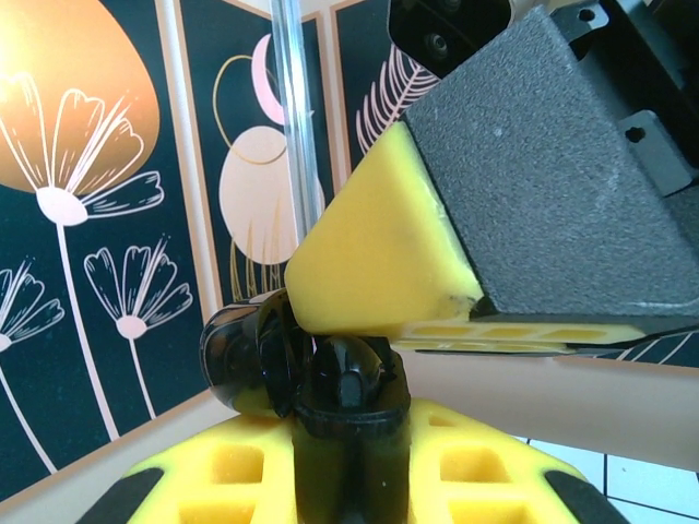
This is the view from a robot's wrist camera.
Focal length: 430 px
Find the depth of point (548, 312). Round it.
6 centimetres
Estimate the camera's range to point (323, 251). Round it.
8 centimetres
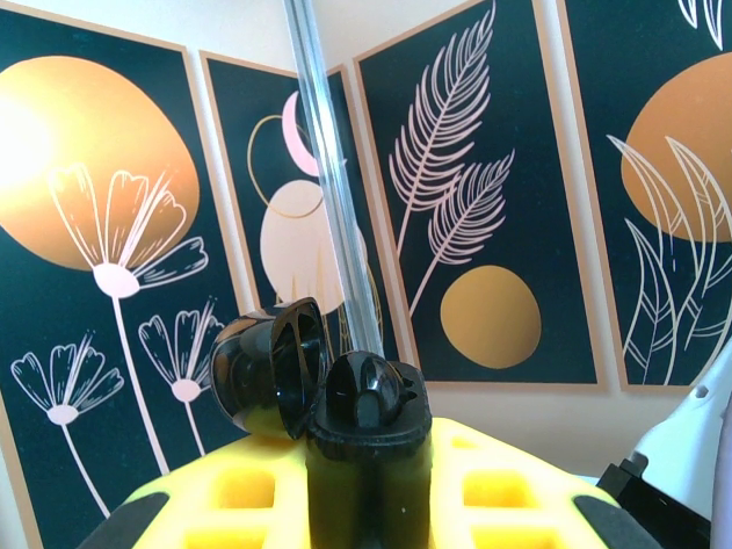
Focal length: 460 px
Find the depth of point (287, 498). Round it.
6 centimetres
Estimate the camera's range to point (371, 17). Round it.
81 centimetres
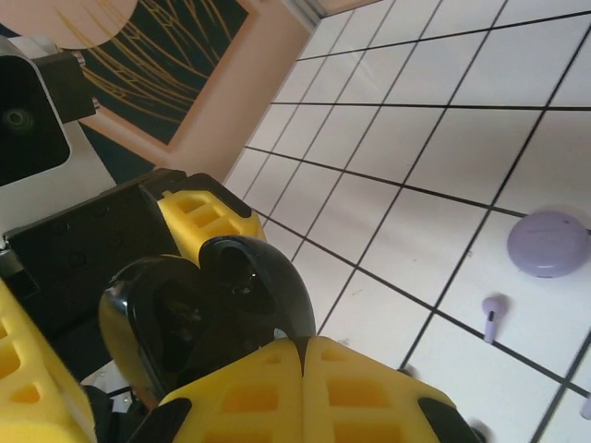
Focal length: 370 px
Find the depth of point (505, 225). Round it.
30 centimetres
Estimate the camera's range to point (366, 264). Round it.
38 centimetres
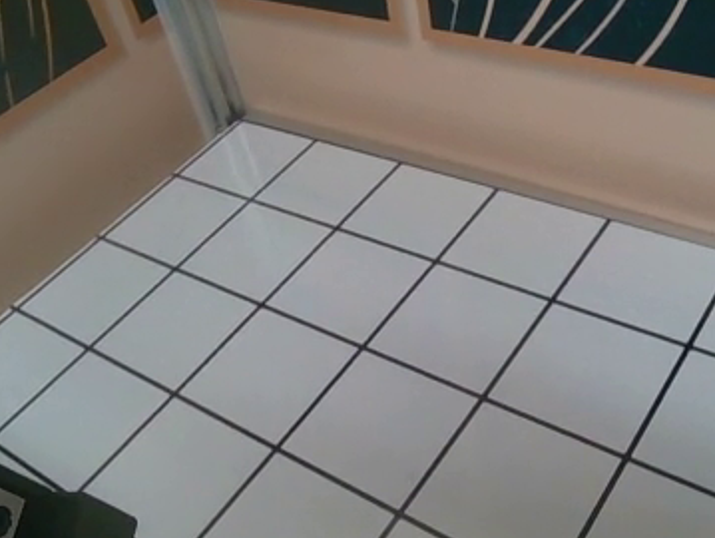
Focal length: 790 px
Find the depth of point (622, 194). Round it.
64 centimetres
Estimate the camera's range to point (333, 200). Round it.
71 centimetres
